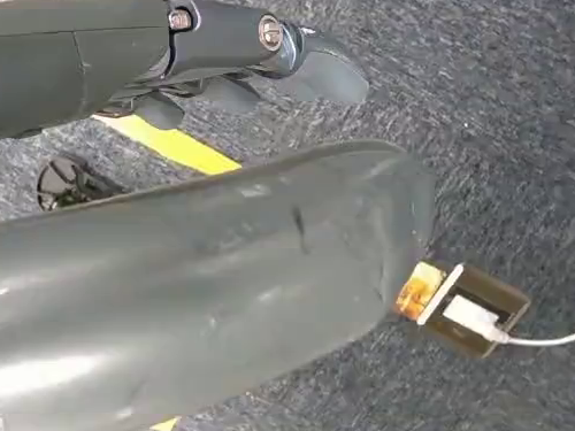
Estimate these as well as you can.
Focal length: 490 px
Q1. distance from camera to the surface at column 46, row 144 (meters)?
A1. Its depth is about 0.69m.

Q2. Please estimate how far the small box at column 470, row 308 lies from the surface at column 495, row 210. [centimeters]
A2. Approximately 14cm.

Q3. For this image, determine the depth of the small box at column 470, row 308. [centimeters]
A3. About 71cm from the camera.

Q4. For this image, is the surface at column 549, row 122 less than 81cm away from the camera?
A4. yes

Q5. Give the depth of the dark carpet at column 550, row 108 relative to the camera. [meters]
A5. It's roughly 0.63m from the lens.

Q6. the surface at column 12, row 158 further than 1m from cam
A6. no

